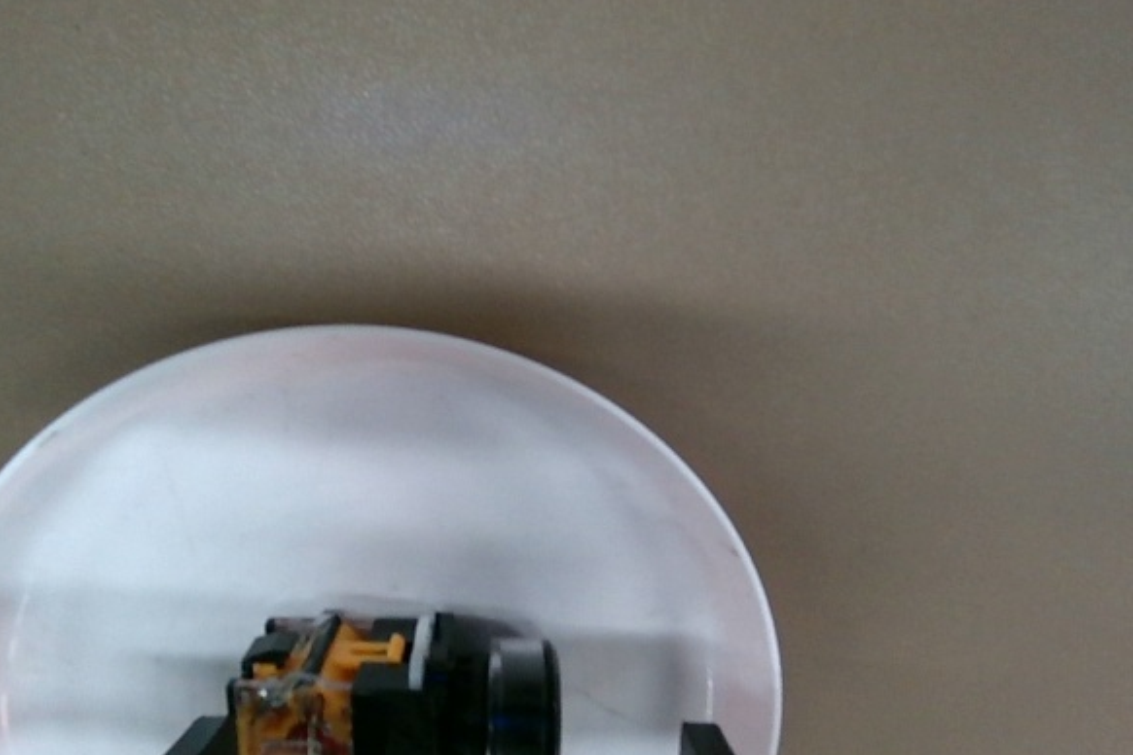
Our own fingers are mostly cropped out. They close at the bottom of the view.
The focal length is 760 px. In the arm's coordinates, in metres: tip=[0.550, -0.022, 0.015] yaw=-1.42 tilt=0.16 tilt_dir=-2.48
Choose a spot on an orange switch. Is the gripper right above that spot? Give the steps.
Orange switch: pixel (384, 713)
Where the gripper would land: (465, 740)
Offset right in the picture ≈ -0.016 m
Offset up in the picture ≈ 0.015 m
Picture right, in the arm's axes = (cos(yaw), sin(yaw)) = (cos(-1.42), sin(-1.42)) = (0.150, -0.989)
Picture up, in the arm's axes = (-sin(yaw), cos(yaw)) = (0.989, 0.150)
Move = offset right * picture right + offset up * picture up = -0.016 * (0.150, -0.989) + 0.015 * (0.989, 0.150) = (0.012, 0.018) m
Target = tip + move = (0.550, -0.022) + (0.012, 0.018) = (0.562, -0.004) m
Distance to move = sqrt(0.012^2 + 0.018^2) = 0.022 m
Lined up (within 0.02 m)? 0.022 >= 0.02, so no
